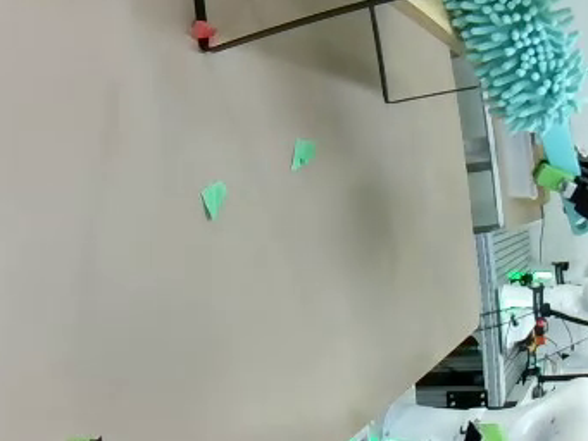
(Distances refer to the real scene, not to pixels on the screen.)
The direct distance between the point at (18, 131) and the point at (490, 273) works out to 76.8 in.
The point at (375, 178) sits 30.0 in from the camera.
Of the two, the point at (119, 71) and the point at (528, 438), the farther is the point at (528, 438).
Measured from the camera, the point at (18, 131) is 12.5 in away.
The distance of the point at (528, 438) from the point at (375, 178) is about 20.6 in.
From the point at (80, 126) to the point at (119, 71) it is 2.2 in.
